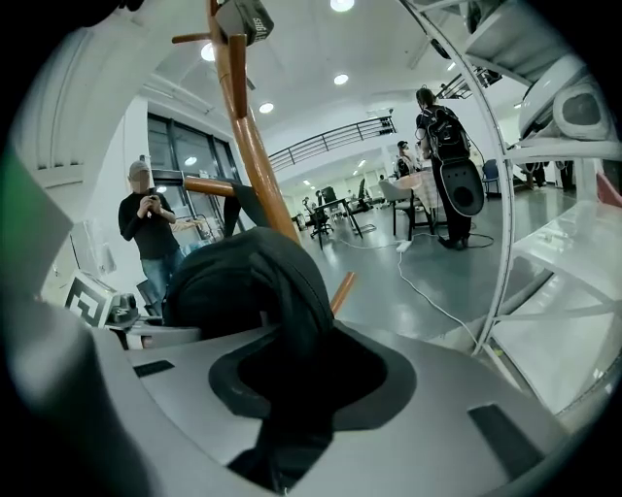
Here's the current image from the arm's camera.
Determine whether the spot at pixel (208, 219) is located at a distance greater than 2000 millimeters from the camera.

Yep.

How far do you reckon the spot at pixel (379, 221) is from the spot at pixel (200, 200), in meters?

4.238 meters or so.

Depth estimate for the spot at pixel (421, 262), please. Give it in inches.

I'd estimate 45.1 inches.

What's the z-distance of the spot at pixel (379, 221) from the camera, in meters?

About 2.997 meters.

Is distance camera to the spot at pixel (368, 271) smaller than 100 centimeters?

Nope.

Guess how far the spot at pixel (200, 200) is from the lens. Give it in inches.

Somewhere near 117.5 inches.

